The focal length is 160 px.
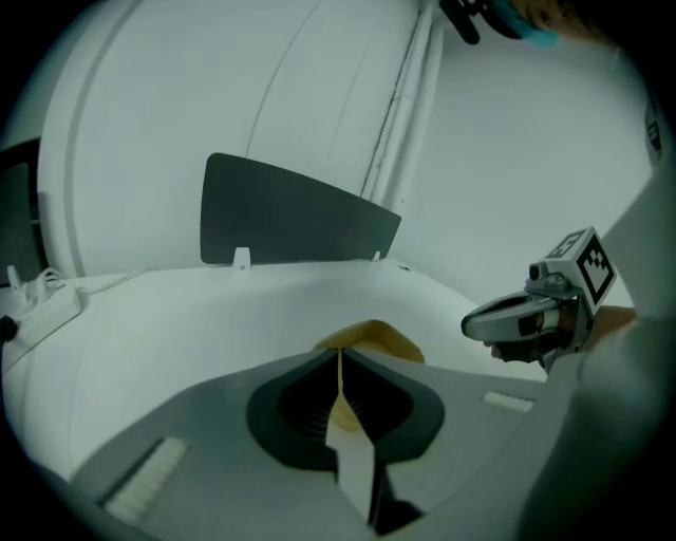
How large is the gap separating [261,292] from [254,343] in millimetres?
130

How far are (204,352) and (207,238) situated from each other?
234 millimetres

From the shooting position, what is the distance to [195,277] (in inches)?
10.75

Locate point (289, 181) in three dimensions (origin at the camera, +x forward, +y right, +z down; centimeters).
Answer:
(33.8, -11.3, -21.1)

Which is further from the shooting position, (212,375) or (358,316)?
(358,316)

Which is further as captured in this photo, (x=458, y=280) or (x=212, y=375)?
(x=458, y=280)

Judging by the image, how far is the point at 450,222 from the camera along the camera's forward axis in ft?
2.43

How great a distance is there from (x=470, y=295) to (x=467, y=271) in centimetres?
13.5

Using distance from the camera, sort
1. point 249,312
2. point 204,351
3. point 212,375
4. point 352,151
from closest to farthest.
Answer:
point 212,375
point 204,351
point 249,312
point 352,151

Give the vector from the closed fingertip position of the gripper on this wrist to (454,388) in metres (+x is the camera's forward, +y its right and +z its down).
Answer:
(-0.067, 0.035, -0.010)

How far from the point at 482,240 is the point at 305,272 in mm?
877

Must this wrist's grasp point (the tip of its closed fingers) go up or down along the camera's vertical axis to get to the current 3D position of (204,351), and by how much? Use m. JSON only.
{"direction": "down", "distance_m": 0.053}

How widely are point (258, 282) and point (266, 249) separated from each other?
0.10 m

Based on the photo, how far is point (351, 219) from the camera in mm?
536

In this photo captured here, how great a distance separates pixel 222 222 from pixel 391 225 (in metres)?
0.68

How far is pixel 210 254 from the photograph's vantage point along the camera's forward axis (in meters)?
0.30

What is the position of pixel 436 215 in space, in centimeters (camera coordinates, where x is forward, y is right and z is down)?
(77.8, 54.8, -30.9)

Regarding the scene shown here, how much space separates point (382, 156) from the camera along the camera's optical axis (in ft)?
1.94

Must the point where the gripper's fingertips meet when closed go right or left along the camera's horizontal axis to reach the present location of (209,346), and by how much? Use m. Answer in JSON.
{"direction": "left", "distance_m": 0.182}

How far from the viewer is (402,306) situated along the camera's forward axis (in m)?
0.45

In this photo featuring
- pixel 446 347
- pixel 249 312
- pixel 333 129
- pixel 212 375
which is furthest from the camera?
pixel 333 129

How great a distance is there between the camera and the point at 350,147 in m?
0.53

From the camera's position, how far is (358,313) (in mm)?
353

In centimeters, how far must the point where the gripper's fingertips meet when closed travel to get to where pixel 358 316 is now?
24.1

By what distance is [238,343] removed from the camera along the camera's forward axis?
19.3 centimetres

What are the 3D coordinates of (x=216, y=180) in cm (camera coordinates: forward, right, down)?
(23.7, -23.4, -17.3)
